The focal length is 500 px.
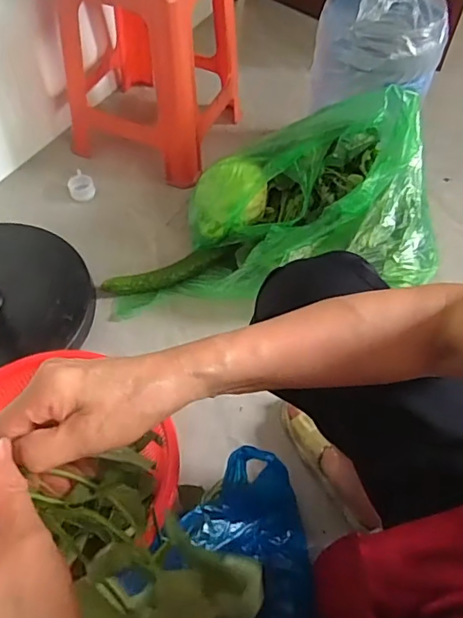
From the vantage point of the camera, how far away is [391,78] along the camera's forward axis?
37.14 inches

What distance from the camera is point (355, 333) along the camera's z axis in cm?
36.4

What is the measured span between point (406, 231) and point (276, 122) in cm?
75.2

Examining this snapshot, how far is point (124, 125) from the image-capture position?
1.115 metres

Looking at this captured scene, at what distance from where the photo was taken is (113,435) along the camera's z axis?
11.64 inches

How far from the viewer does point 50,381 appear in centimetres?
29.4

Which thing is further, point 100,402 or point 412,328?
point 412,328

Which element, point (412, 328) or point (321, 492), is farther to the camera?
point (321, 492)

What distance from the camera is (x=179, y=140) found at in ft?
3.696

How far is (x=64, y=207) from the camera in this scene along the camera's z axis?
3.602 feet

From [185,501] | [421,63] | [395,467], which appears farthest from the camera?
[421,63]

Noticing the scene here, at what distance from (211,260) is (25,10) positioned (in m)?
0.621

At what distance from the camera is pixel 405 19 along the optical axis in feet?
2.886

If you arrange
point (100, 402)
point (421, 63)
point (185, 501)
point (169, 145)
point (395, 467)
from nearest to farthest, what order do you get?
point (100, 402) < point (395, 467) < point (185, 501) < point (421, 63) < point (169, 145)

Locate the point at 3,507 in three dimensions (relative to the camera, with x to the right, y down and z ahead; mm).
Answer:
(-120, 105, 260)

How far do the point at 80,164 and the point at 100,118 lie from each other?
0.458ft

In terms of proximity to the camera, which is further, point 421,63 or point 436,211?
point 436,211

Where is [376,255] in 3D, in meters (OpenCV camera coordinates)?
(0.250, -0.093, 0.867)

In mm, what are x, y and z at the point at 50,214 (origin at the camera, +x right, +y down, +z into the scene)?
(-394, -205, 1072)

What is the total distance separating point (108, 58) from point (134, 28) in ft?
0.361

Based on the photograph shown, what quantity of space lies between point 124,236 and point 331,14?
23.25 inches

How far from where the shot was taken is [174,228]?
1105 mm

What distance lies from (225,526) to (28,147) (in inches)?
37.63
